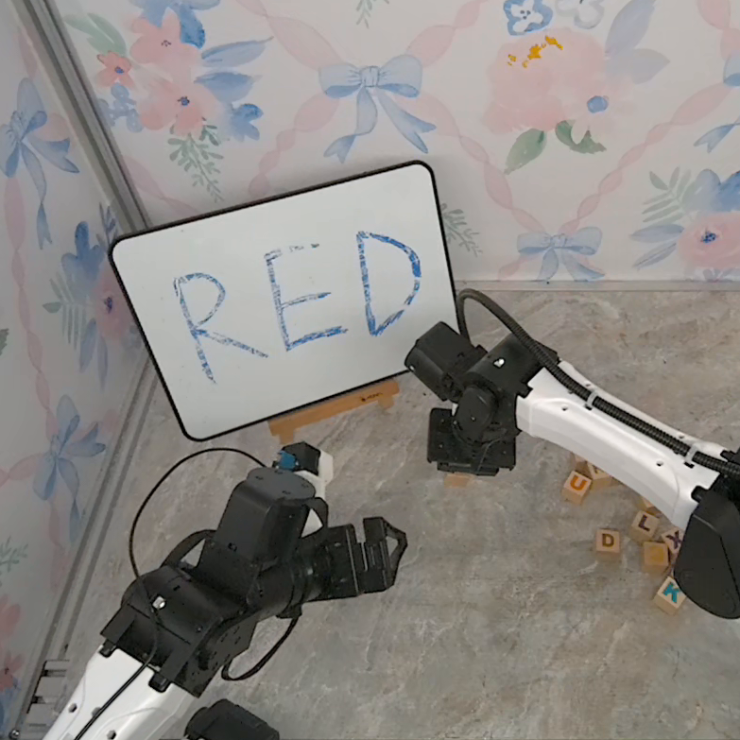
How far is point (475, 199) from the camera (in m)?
1.14
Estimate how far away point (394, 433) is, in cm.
104.7
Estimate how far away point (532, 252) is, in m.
1.23
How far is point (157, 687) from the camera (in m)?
0.47
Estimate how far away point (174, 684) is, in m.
0.47
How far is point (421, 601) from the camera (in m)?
0.89
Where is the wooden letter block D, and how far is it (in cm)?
(607, 539), 91.5 cm
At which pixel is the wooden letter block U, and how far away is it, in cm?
(576, 488), 96.4 cm
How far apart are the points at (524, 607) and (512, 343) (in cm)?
39.1
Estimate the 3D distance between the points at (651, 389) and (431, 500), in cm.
39.0
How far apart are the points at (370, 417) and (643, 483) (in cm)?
56.1
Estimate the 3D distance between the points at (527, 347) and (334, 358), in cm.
39.4
